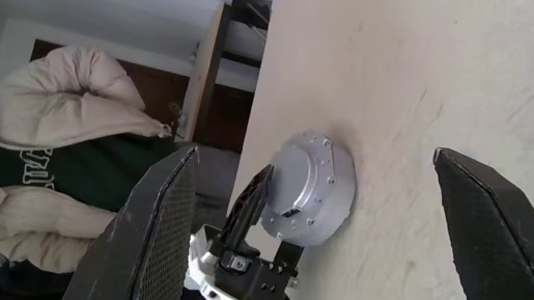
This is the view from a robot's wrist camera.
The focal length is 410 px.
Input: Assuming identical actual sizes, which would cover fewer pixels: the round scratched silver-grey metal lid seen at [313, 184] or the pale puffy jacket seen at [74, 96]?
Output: The pale puffy jacket.
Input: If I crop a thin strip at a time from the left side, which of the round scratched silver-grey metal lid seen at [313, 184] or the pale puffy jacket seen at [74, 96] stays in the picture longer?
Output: The round scratched silver-grey metal lid.
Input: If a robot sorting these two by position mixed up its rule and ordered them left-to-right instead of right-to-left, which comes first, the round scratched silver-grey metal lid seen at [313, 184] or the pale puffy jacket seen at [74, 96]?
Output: The pale puffy jacket.
